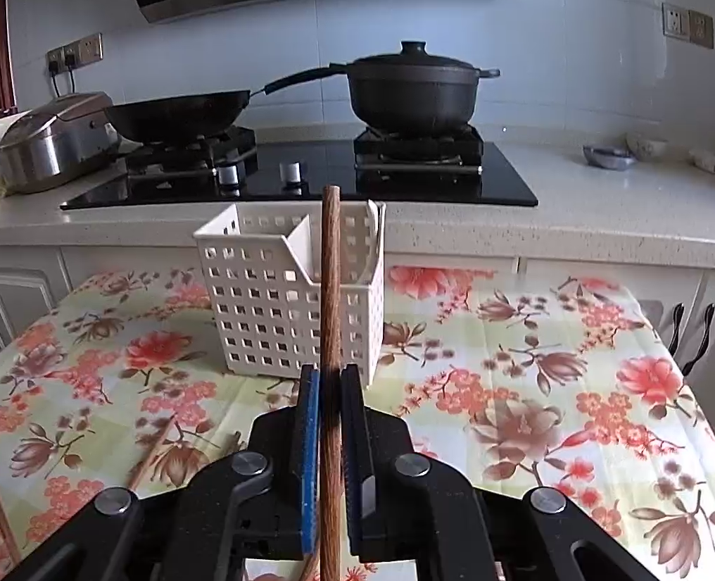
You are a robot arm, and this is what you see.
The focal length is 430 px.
> Checking: how far is point x=233, y=389 from my camera right now?
Approximately 0.391 m.
> the depth at point x=32, y=455?
Approximately 0.293 m.
> What distance is point x=102, y=27 from the camera at?
Approximately 0.961 m.
